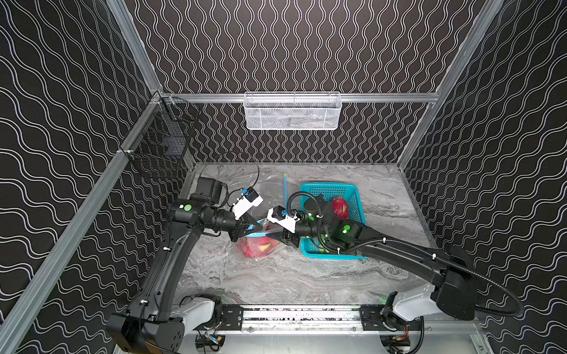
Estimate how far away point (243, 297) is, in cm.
80.6
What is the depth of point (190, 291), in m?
0.820
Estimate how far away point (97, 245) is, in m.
0.642
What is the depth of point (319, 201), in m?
0.570
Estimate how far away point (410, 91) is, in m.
0.948
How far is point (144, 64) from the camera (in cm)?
82.9
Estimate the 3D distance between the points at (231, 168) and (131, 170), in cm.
48.6
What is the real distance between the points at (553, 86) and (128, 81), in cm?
123.5
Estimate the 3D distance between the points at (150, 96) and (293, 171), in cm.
73.0
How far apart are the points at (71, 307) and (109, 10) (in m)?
0.876
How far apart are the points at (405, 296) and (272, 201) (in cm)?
64.4
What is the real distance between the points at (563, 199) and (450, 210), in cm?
37.0
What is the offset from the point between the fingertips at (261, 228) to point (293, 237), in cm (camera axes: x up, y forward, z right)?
-2.1, -3.6, 9.8
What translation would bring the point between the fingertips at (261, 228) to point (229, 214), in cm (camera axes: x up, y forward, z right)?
5.3, -7.4, -8.0
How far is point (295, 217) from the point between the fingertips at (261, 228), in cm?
13.5
